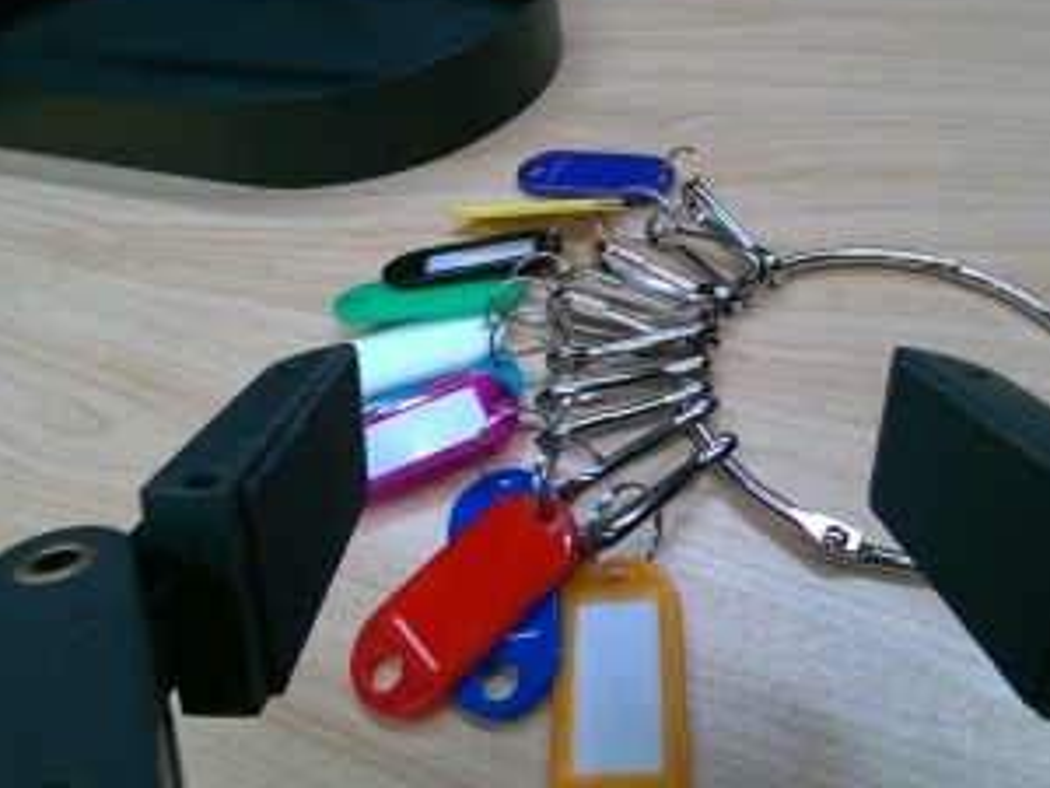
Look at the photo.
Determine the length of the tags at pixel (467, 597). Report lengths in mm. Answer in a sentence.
In the real world, the longest dimension of the tags at pixel (467, 597) is about 48 mm.
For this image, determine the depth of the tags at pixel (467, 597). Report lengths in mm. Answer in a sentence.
The camera is separated from the tags at pixel (467, 597) by 132 mm.
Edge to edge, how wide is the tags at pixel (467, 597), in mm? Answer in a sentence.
The breadth of the tags at pixel (467, 597) is about 19 mm.
